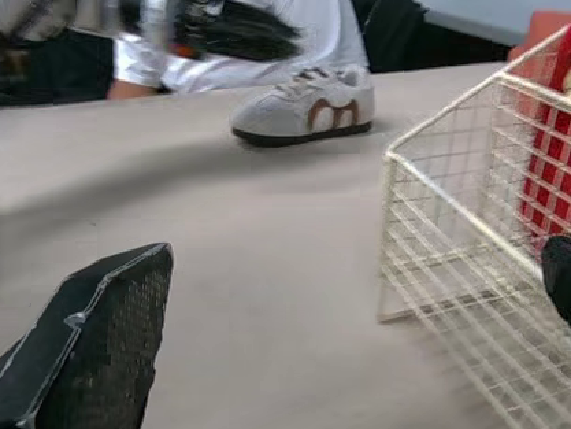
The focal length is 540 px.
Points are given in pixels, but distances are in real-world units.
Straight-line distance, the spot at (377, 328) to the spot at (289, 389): 0.065 meters.
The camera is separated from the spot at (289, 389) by 0.264 meters.
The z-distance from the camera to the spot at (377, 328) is 0.301 meters.
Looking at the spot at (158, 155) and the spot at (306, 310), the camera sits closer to the spot at (306, 310).
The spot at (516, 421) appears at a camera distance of 0.242 meters.
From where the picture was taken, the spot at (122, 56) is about 0.899 meters away.
